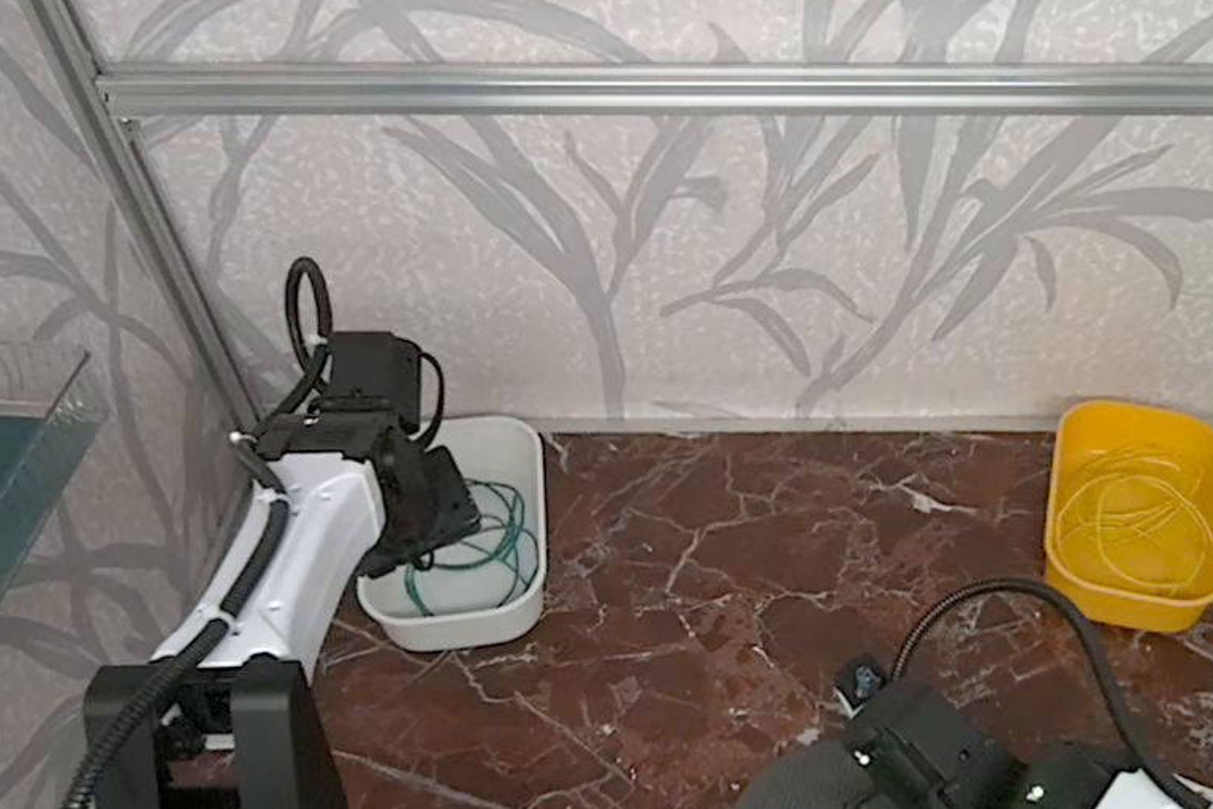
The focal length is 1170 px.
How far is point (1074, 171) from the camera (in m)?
1.063
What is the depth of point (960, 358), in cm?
122.2
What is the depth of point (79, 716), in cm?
98.2
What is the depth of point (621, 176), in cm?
105.3
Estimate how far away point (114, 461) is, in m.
1.033
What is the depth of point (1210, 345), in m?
1.217
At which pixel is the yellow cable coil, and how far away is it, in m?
(1145, 515), 1.135 m
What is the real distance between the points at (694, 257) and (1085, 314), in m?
0.402
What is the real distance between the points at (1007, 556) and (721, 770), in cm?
36.2
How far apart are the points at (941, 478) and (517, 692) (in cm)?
47.7
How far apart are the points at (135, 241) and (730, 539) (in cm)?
60.6
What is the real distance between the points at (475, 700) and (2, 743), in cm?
35.6
